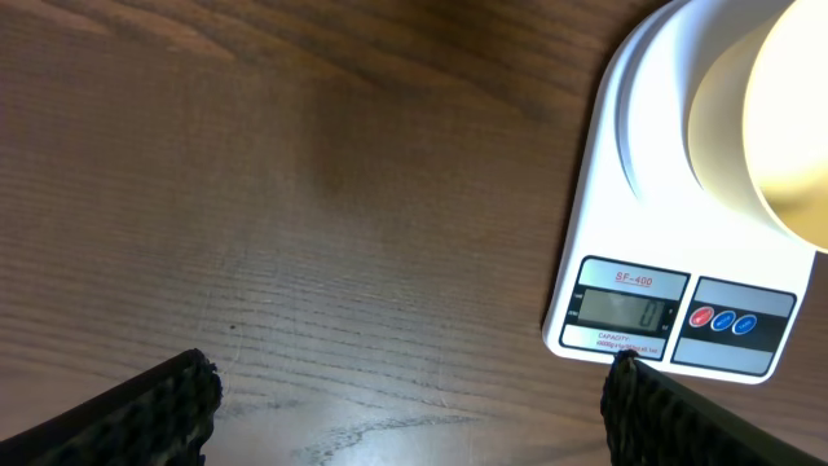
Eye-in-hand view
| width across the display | 19 mm |
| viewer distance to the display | 238 mm |
